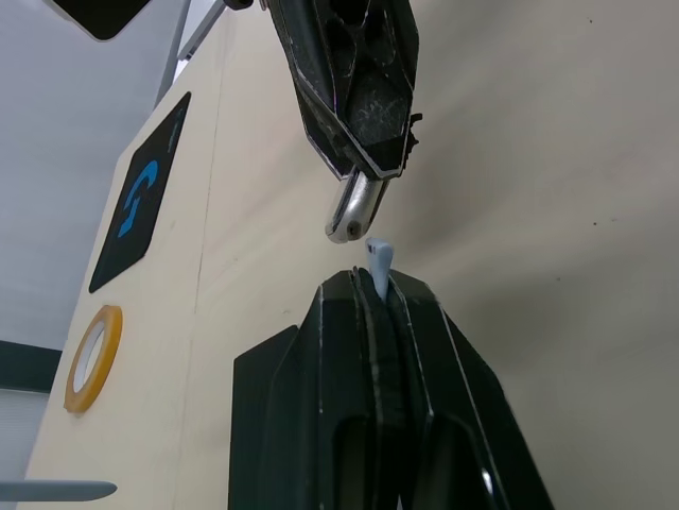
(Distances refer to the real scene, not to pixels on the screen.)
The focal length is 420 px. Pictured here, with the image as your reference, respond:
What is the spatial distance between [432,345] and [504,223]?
95 millimetres

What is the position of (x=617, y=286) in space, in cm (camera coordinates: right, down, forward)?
(7.5, 0.8, 11.2)

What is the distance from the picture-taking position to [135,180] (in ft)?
1.992

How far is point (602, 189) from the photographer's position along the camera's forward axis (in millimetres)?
125

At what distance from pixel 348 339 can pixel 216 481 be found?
20.5cm

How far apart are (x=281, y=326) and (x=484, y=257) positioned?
0.118 meters

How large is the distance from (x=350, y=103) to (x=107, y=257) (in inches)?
22.82

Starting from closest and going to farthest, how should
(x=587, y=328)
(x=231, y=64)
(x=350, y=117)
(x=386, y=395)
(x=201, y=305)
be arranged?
(x=386, y=395) → (x=350, y=117) → (x=587, y=328) → (x=201, y=305) → (x=231, y=64)

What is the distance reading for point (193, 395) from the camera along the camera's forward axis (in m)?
0.274

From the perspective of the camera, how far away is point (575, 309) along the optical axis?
0.118 meters

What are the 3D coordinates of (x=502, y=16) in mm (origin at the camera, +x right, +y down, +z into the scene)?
(72, -105, 182)

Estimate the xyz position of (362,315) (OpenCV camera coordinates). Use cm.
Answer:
(0.4, 1.0, 6.9)

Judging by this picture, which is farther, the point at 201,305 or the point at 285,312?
the point at 201,305

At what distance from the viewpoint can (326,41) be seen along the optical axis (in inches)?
3.29

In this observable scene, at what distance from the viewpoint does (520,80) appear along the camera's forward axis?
163 mm

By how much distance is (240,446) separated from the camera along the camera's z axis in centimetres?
21.4

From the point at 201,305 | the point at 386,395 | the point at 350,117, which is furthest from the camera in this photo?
the point at 201,305

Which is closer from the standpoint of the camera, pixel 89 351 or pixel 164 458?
pixel 164 458

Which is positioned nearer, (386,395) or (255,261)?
(386,395)

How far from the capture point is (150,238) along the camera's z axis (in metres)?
0.456

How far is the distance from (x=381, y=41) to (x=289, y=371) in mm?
67

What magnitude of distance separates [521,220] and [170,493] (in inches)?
10.05

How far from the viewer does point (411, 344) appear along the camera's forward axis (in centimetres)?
6.4
